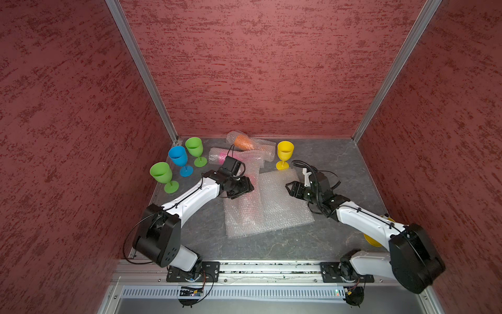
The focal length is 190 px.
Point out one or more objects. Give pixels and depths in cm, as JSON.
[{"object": "dark green glass in wrap", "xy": [194, 145], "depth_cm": 102.8}, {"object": "blue glass in bubble wrap", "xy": [178, 154], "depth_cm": 97.4}, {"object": "orange glass in bubble wrap", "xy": [239, 139], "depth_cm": 111.0}, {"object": "white slotted cable duct", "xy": [215, 292], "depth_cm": 71.9}, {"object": "right base wiring plug", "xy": [352, 294], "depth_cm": 72.2}, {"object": "aluminium front rail", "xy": [247, 272], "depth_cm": 76.8}]
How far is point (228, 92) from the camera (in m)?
1.002
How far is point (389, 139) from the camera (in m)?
0.967
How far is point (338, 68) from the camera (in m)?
0.911
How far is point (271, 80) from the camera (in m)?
0.943
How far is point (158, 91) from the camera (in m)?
1.010
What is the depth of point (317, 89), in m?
0.992
